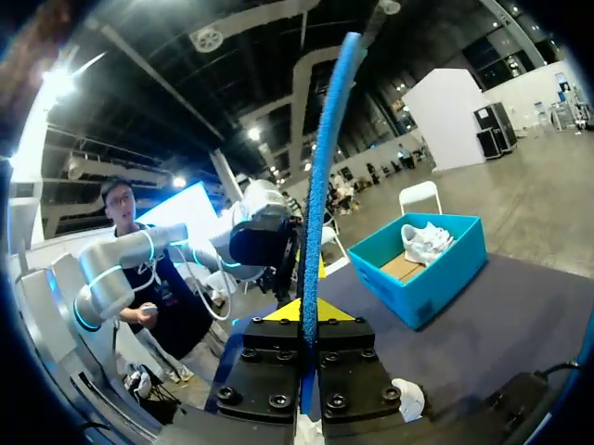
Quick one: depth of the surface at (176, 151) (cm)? Somewhere near 487.0 cm.
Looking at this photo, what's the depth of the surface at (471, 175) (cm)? About 314.9 cm from the camera.
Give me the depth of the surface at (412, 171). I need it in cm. 607.2 cm or so.
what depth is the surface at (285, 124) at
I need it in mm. It's about 6669 mm away.
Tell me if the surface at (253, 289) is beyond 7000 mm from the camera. Nope
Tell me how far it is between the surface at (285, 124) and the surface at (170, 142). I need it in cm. Best guess: 422.5 cm.
